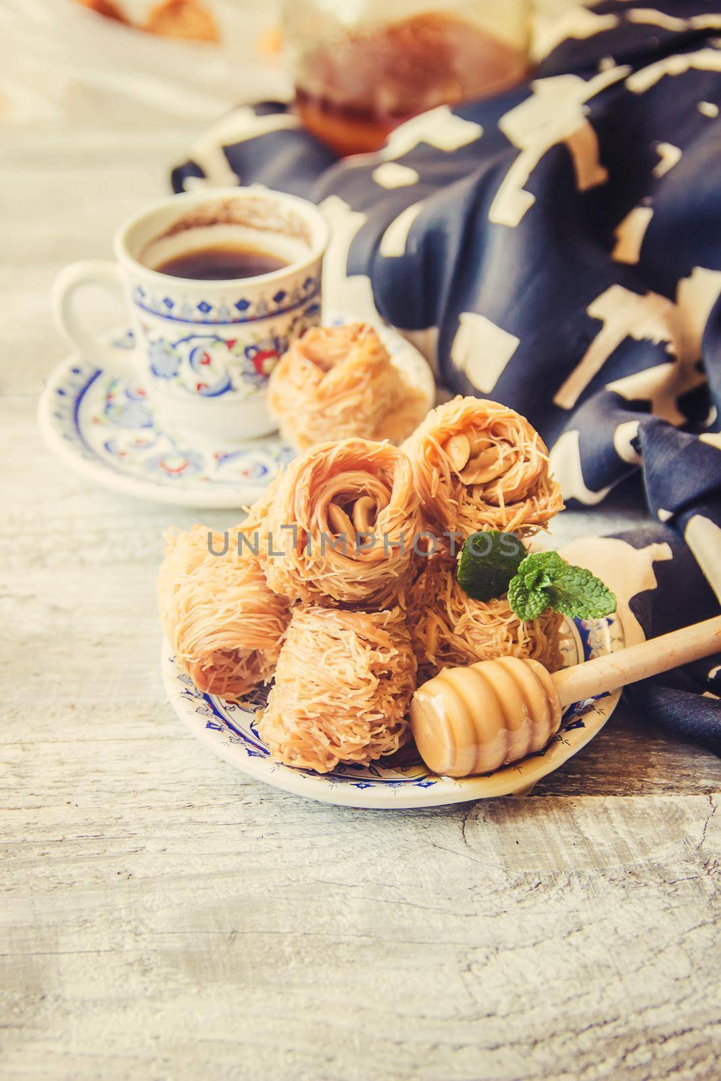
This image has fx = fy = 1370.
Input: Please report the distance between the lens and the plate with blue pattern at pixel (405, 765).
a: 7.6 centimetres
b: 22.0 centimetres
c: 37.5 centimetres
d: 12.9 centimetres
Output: c: 37.5 centimetres
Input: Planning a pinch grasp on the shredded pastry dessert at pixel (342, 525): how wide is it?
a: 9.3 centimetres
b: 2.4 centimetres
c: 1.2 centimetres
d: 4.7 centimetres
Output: d: 4.7 centimetres
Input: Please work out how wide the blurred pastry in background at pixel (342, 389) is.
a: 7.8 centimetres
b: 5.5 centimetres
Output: b: 5.5 centimetres
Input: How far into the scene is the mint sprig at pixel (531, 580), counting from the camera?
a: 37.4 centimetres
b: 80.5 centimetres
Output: a: 37.4 centimetres
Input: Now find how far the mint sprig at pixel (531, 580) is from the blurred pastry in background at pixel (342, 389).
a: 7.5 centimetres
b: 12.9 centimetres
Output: b: 12.9 centimetres
